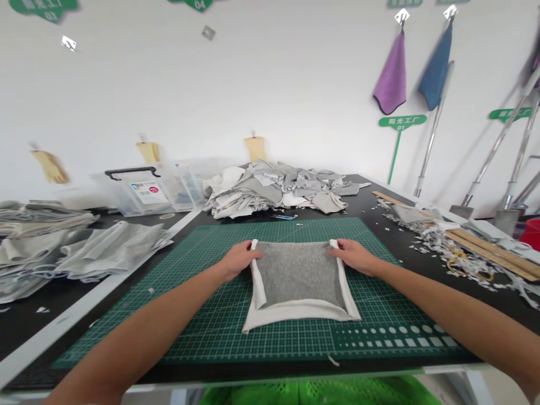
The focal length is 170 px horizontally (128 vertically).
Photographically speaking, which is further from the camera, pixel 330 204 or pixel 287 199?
pixel 287 199

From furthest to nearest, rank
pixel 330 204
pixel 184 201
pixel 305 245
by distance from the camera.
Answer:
pixel 184 201
pixel 330 204
pixel 305 245

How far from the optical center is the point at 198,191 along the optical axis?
946 millimetres

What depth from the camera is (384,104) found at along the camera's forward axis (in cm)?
99.3

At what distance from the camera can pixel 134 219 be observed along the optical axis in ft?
3.234

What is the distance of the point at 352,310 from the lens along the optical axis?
27.1 centimetres

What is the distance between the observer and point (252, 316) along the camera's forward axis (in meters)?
0.311

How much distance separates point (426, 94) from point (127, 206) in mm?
1876

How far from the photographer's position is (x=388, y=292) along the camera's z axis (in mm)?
311

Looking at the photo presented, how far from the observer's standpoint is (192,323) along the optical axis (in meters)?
0.329

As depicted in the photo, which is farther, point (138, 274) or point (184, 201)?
point (184, 201)

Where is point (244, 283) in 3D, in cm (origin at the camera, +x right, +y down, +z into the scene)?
(-5.3, 23.9, 39.7)

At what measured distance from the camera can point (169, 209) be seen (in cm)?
102.5

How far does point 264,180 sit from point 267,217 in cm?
21.7

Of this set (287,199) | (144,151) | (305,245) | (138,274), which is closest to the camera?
(305,245)

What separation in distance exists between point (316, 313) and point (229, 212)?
548 millimetres

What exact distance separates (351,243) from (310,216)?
311 mm

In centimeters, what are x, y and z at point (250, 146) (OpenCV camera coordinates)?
(-12.6, -51.8, 121.8)

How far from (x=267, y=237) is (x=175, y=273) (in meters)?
0.266

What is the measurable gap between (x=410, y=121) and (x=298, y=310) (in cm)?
154.2

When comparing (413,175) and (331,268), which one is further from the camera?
(413,175)

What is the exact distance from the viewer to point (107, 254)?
0.567m

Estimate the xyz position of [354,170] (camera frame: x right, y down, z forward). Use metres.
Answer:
(0.666, -0.335, 1.282)
